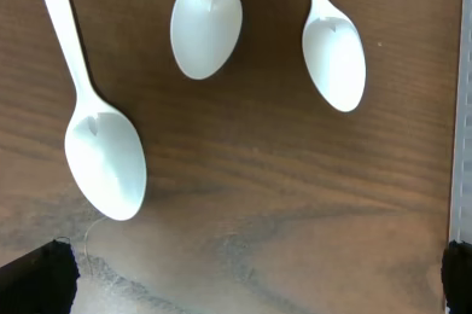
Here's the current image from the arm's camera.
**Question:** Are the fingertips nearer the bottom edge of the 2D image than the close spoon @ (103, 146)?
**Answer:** Yes.

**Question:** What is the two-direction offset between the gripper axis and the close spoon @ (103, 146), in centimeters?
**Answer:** Go 7.7 centimeters left and 2.6 centimeters down.

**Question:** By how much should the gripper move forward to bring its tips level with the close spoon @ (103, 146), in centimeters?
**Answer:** 10.3 centimeters more.

